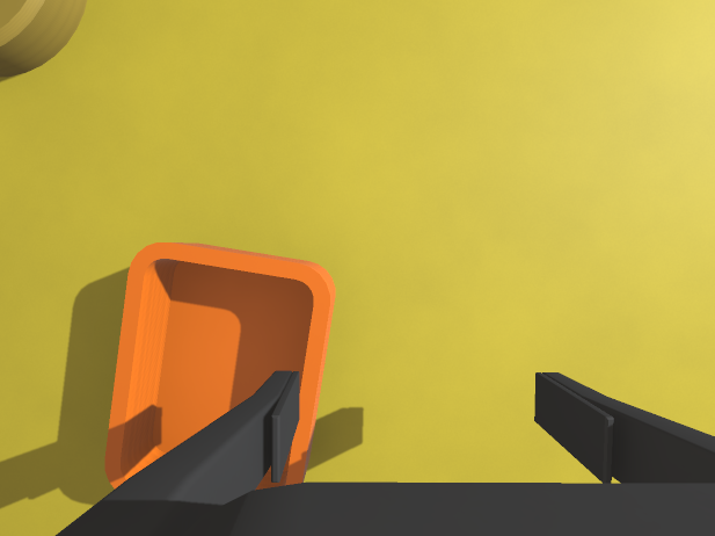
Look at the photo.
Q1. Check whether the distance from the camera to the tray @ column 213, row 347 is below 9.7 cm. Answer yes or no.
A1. no

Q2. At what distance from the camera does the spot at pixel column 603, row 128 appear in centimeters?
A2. 16.0

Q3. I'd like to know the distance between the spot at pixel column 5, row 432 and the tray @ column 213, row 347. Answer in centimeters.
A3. 11.3

